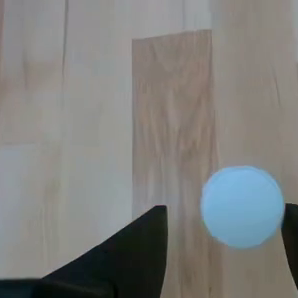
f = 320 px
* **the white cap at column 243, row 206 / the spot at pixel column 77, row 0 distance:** 6.5 inches
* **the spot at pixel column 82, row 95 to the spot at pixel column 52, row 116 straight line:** 0.8 inches
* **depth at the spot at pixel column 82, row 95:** 7.6 inches
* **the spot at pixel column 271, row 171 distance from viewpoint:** 5.9 inches
